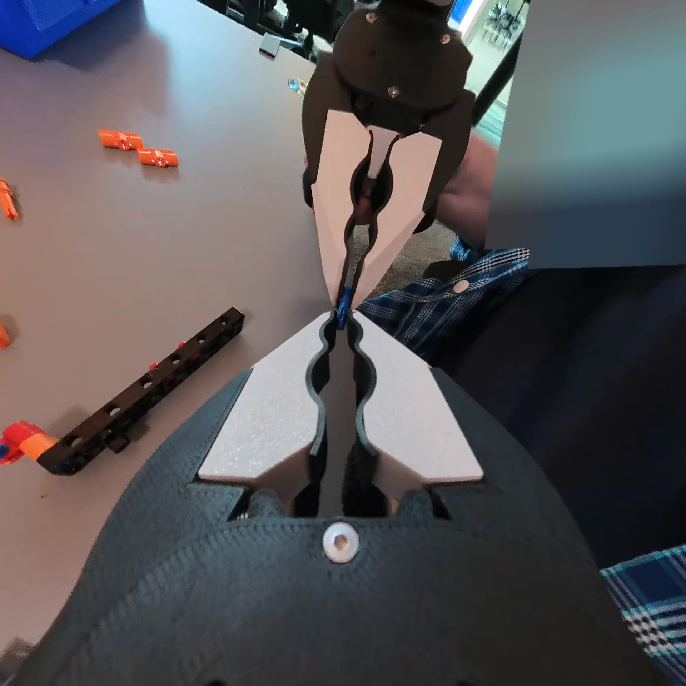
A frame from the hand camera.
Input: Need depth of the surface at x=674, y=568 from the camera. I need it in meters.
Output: 0.100 meters
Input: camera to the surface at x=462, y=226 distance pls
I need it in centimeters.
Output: 24.6 centimeters
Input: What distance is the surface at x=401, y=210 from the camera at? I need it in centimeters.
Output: 15.0 centimeters
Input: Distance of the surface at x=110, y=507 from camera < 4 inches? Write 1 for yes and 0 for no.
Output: 0
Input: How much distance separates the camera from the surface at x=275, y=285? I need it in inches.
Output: 8.3 inches
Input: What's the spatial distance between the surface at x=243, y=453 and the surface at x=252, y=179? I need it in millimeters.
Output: 251 millimeters
